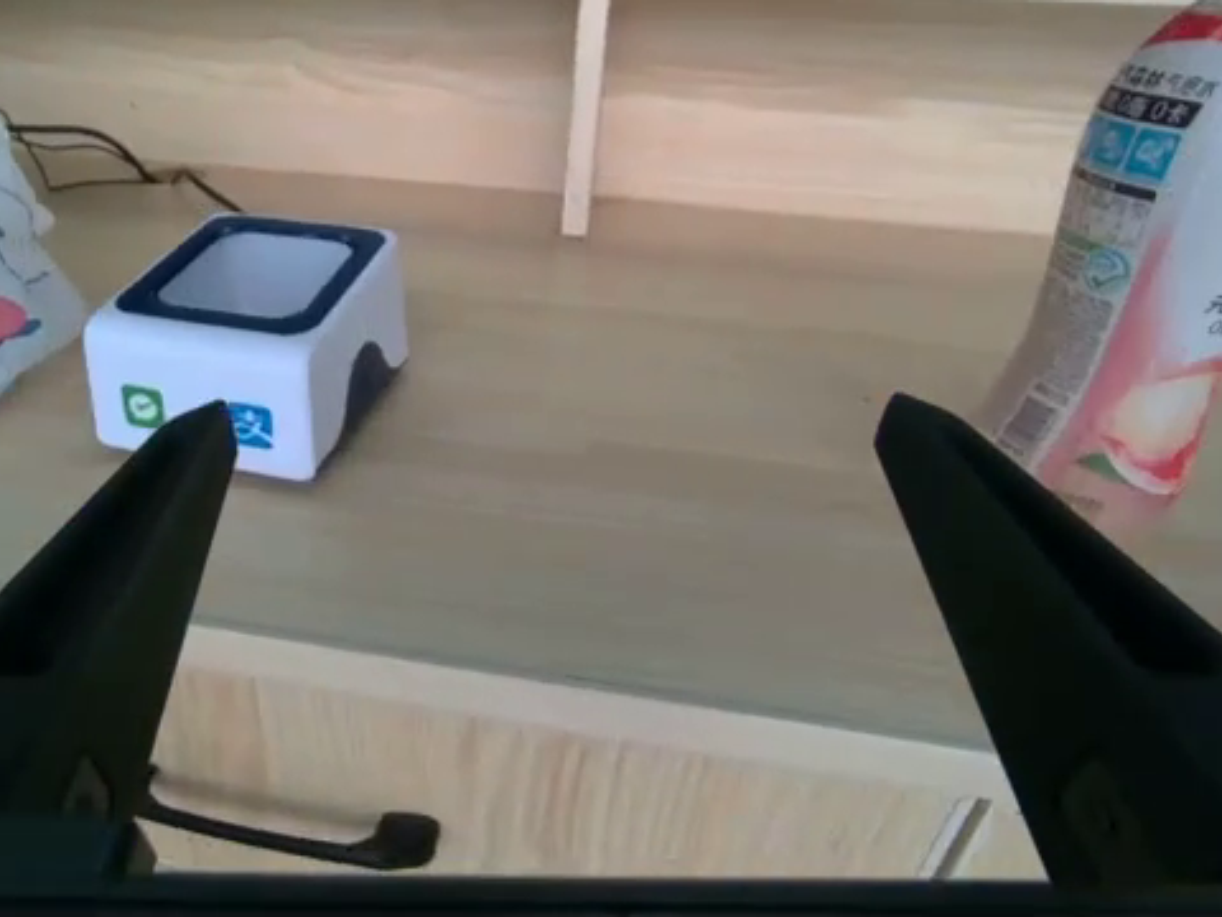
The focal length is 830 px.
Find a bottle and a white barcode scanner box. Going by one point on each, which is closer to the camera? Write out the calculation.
Bottle: at (1185, 238), depth: about 23.5 cm
White barcode scanner box: at (258, 322), depth: about 32.1 cm
Compare the depths: 23.5 < 32.1
Answer: bottle
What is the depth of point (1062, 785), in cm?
8.3
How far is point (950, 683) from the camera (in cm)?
29.5
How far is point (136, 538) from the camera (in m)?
0.091
